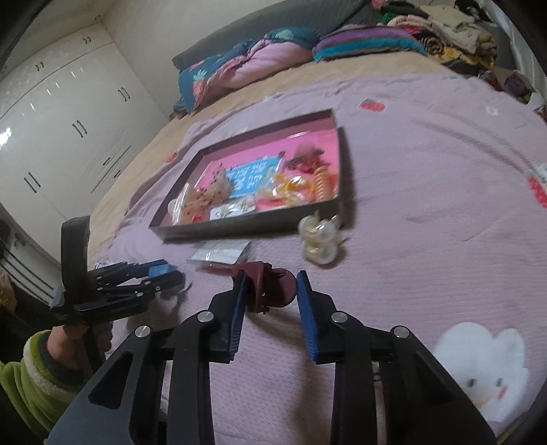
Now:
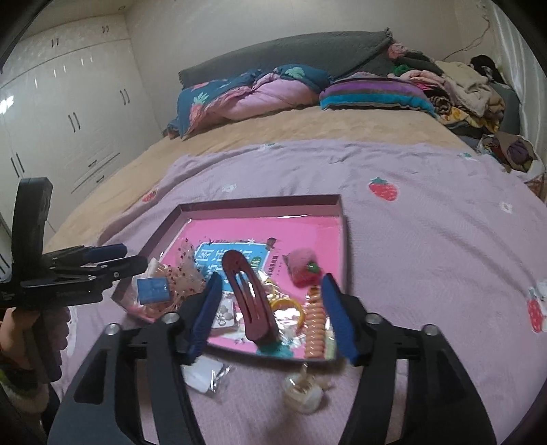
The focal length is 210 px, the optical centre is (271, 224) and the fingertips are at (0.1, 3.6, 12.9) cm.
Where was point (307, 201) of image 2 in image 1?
[306, 119]
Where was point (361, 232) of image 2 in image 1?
[355, 133]
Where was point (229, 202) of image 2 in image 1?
[243, 136]
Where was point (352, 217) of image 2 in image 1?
[346, 125]
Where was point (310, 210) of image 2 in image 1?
[310, 127]
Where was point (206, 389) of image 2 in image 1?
[235, 260]
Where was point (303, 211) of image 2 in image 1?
[304, 128]
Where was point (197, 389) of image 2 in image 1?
[227, 264]
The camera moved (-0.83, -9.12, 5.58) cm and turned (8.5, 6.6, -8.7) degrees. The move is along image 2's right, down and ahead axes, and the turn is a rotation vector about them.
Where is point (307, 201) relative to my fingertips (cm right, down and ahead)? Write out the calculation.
Same point in image 1: (306, 119)
Lens distortion: too large to triangulate
Depth ≈ 31.2 cm
Right of the camera ≈ 5.4 cm
Down from the camera ≈ -3.6 cm
Offset = (right, down, depth) − fingertips = (5.4, -3.6, 31.2) − (0.1, 3.6, 12.9) = (5.3, -7.2, 18.3) cm
Would closing now pinch that exact spot? no
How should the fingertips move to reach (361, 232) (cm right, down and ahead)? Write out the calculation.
Same point in image 1: (355, 133)
Lens distortion: too large to triangulate
Depth ≈ 26.8 cm
Right of the camera ≈ 12.3 cm
Down from the camera ≈ 1.1 cm
Offset = (right, down, depth) − fingertips = (12.3, 1.1, 26.8) − (0.1, 3.6, 12.9) = (12.2, -2.5, 13.9) cm
Would closing now pinch that exact spot? no
